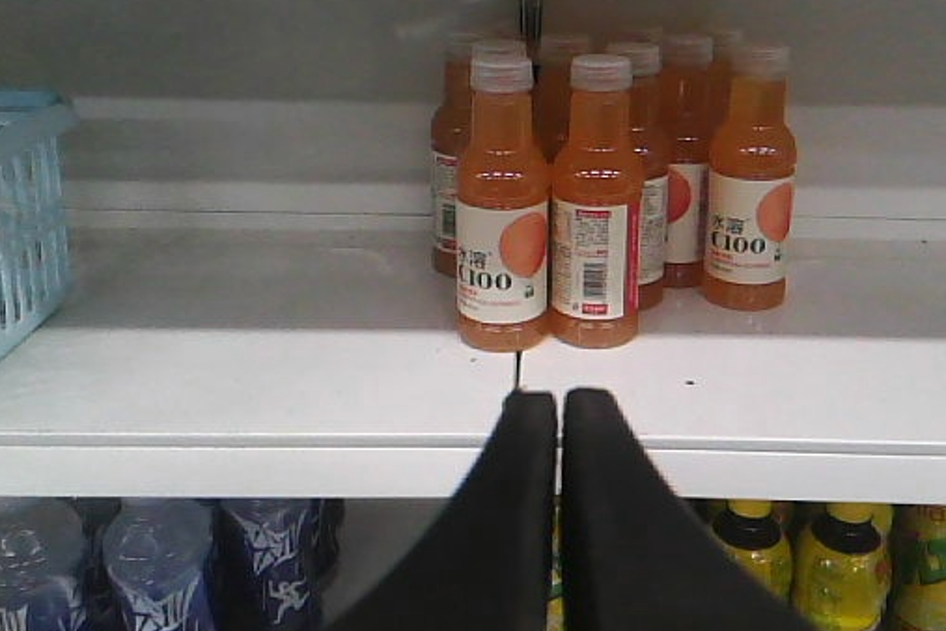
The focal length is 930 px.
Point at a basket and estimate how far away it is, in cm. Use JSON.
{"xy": [12, 213], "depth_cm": 59.4}
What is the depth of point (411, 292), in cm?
72.1
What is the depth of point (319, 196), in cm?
83.8
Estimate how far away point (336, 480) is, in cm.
53.0
